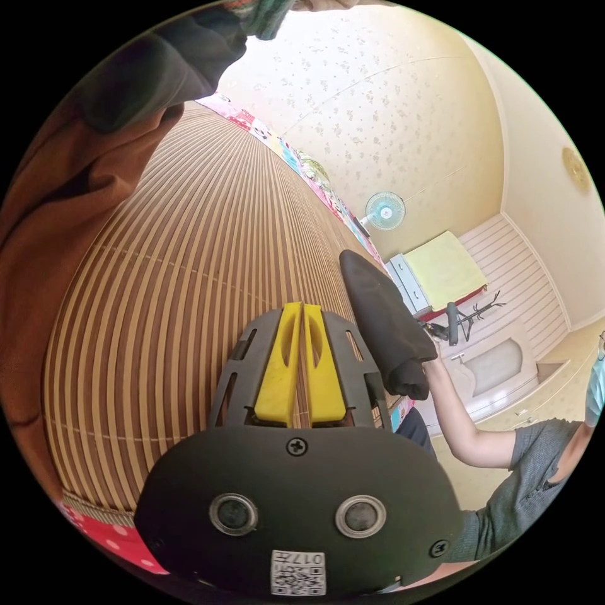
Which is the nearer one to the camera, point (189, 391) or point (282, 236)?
point (189, 391)

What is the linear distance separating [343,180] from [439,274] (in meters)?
2.390

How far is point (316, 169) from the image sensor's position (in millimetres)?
1355

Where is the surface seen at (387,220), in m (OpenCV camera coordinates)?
(1.036, -1.123, 1.958)

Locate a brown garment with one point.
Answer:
(57, 251)

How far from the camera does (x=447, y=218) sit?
246.4cm

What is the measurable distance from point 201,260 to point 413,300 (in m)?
3.362

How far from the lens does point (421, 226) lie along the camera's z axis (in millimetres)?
2637

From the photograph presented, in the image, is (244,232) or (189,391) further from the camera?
(244,232)

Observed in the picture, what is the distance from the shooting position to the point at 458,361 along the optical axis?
2.501 metres

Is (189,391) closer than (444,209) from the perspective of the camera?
Yes

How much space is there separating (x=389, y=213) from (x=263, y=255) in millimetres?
2256

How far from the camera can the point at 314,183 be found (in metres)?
1.285

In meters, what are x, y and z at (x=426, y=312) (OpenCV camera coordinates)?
(2.216, 0.061, 2.851)

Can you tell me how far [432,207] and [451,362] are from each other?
9.193 feet

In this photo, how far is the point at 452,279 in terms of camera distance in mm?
2552

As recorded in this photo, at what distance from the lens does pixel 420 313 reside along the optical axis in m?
2.830

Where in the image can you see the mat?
(189, 284)

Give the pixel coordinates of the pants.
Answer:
[384,316]

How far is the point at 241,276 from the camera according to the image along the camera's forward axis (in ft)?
0.672
